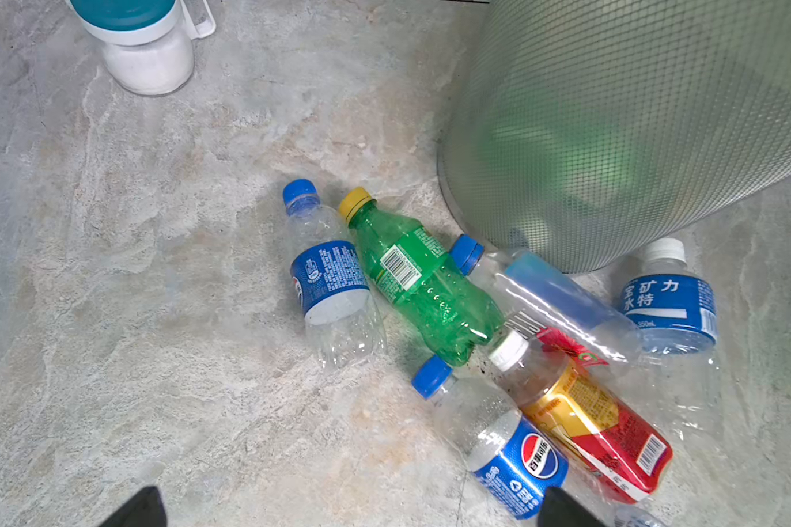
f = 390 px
### Counting sideways only, which of the red-labelled bottle at pixel (619, 446) or the green bottle at pixel (449, 309) sits farther from the right side of the frame?
The green bottle.

### If the image were rotated 90 degrees clockwise, would the red-labelled bottle at pixel (619, 446) be below or above the blue cap at pixel (434, 372)?
Below.

### If a waterline drawn on the image rose steadily from its bottom edge, which of the red-labelled bottle at pixel (619, 446) or the green bottle at pixel (449, 309) would it reach last?
The green bottle.

### Picture a shutter sliding down over the image from the top. Which gets covered first: the green bottle at pixel (449, 309) or the red-labelled bottle at pixel (619, 446)?
The green bottle.

